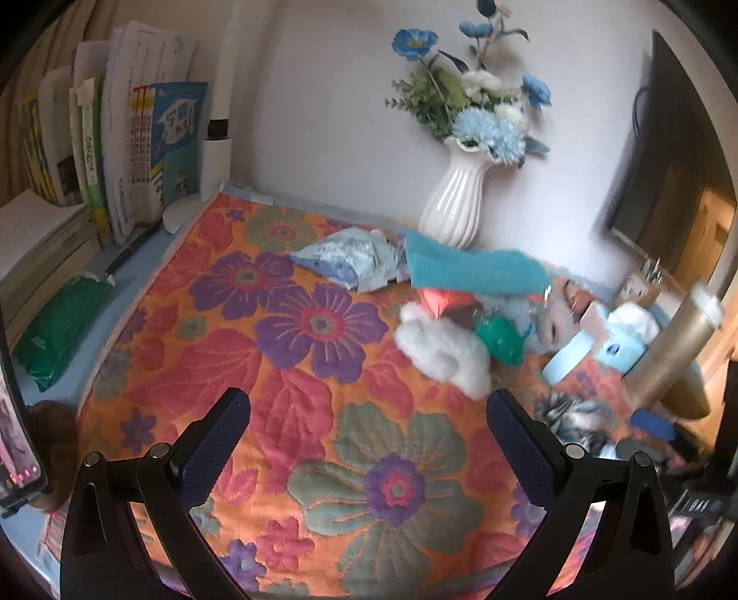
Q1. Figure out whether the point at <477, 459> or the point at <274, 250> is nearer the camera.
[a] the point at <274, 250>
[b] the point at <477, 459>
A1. b

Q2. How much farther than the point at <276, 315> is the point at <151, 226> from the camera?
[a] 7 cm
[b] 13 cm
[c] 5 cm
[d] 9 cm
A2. a

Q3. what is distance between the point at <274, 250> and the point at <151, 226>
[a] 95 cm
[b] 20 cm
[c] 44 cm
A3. b

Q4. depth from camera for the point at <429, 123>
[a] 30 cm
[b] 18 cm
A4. a

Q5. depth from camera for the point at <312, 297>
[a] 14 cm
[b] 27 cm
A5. b

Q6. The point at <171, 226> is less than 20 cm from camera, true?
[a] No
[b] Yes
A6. a

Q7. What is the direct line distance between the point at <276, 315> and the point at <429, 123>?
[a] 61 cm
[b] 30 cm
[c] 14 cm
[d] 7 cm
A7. b

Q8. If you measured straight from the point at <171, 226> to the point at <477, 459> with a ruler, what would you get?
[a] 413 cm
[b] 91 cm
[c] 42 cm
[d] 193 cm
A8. c

